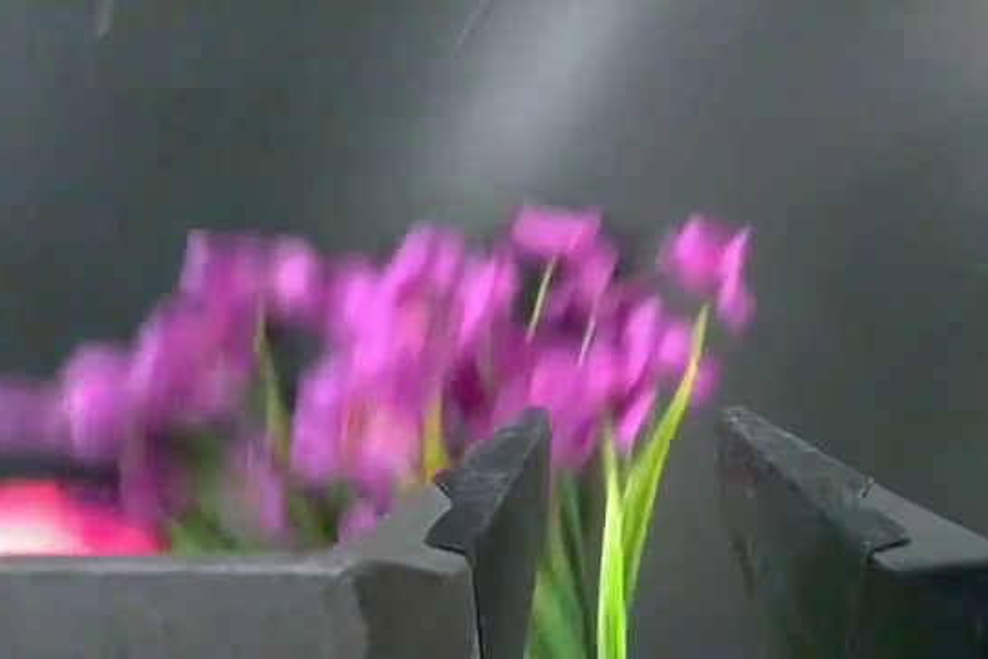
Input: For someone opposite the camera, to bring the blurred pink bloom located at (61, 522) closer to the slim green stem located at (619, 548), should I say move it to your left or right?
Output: Left.
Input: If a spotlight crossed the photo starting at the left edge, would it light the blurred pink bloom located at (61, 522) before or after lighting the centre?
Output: Before.
